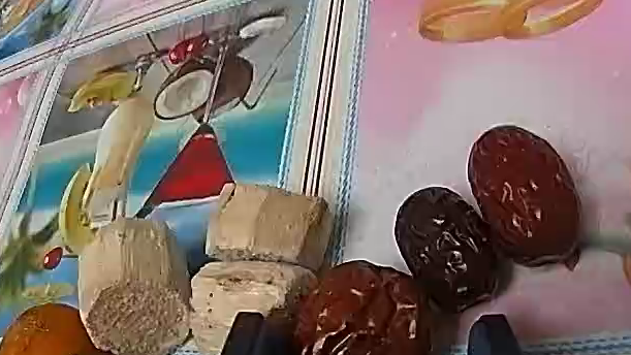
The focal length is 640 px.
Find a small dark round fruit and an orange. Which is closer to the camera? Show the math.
Small dark round fruit: at (521, 182), depth ≈ 12.5 cm
Orange: at (44, 335), depth ≈ 14.6 cm
Compare the depths: 12.5 < 14.6
Answer: small dark round fruit
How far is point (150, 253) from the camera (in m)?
0.145
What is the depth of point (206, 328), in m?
0.130
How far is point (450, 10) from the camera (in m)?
0.183
